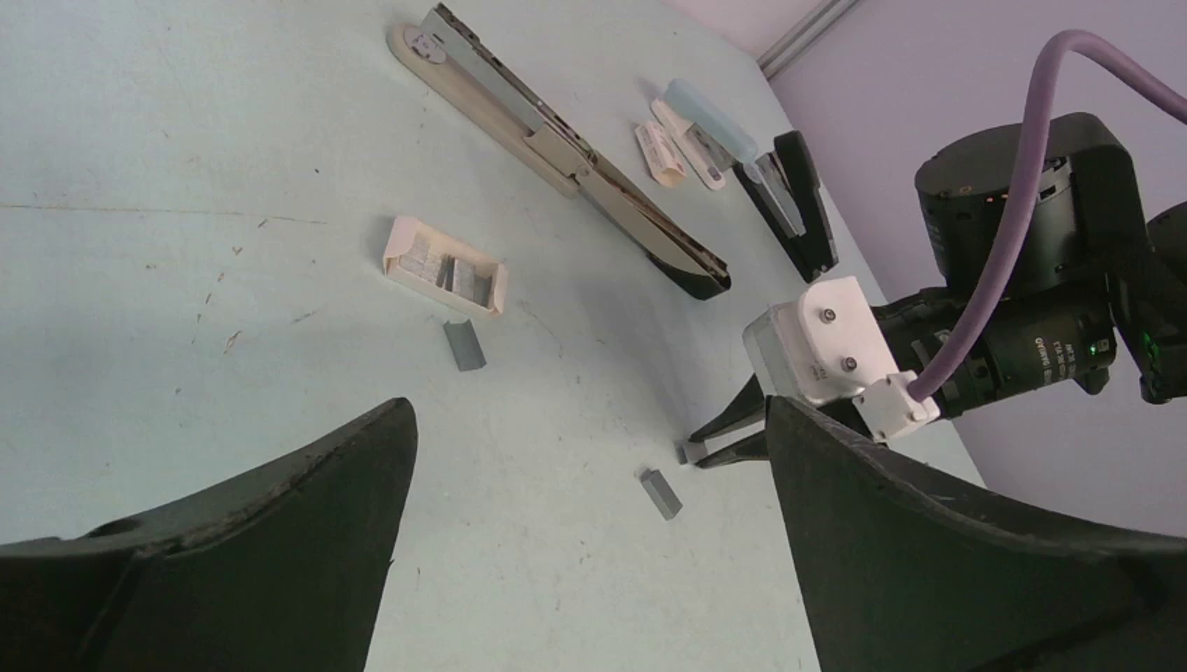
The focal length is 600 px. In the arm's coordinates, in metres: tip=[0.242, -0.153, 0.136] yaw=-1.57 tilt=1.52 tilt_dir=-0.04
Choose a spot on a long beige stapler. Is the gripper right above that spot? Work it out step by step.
Long beige stapler: pixel (438, 49)
Going straight down, the gripper lands at: (378, 541)
Error right in the picture ≈ -0.033 m, ignoring height (the point only appears right of the landing spot because of the viewpoint)
Error up in the picture ≈ 0.294 m
Picture right, in the arm's axes = (cos(yaw), sin(yaw)) = (cos(-1.57), sin(-1.57)) = (0.001, -1.000)
Picture up, in the arm's axes = (-sin(yaw), cos(yaw)) = (1.000, 0.001)
Move = error right * picture right + error up * picture up = -0.033 * (0.001, -1.000) + 0.294 * (1.000, 0.001) = (0.294, 0.033) m
New position = tip + move = (0.242, -0.153) + (0.294, 0.033) = (0.536, -0.120) m
Distance to move = sqrt(0.294^2 + 0.033^2) = 0.296 m
Lined up (within 0.02 m)? 0.296 >= 0.02, so no
